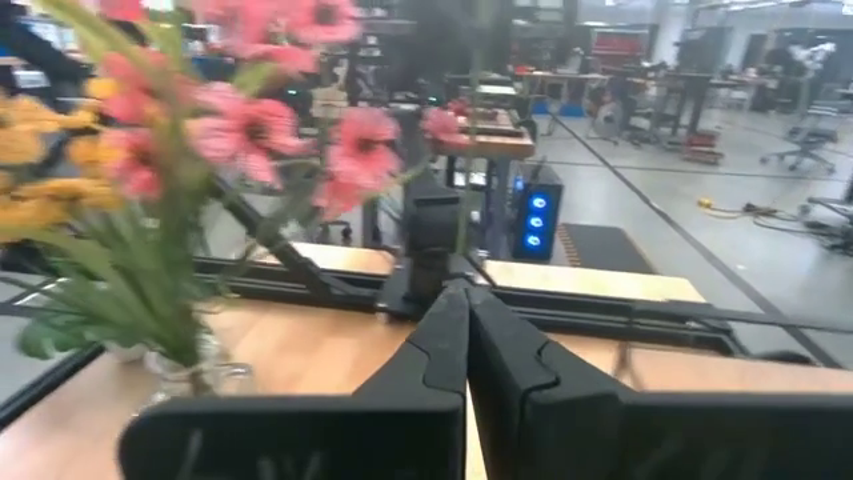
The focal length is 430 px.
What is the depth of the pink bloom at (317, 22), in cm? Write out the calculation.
Actual span ≈ 2.9 cm
Edge pixels: (287, 22), (356, 22)
Span in pixels = 356 - 287 = 69 px
Distance from the camera = focal length · actual span / span in pixels = 430 · 2.9 / 69 = 18.1 cm
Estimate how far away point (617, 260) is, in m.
2.573
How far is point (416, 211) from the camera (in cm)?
51.0
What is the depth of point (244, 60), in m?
0.166
